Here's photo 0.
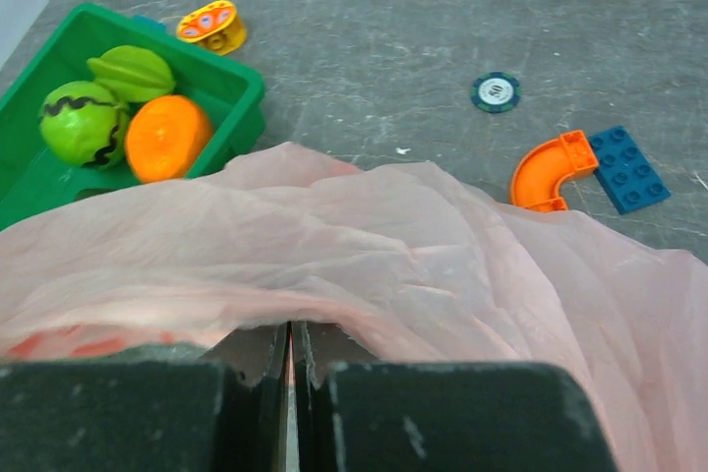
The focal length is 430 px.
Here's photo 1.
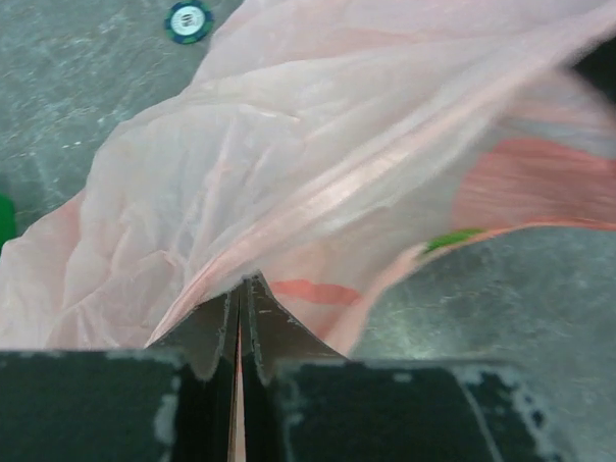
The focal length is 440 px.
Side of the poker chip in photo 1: left.
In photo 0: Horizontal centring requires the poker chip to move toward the left.
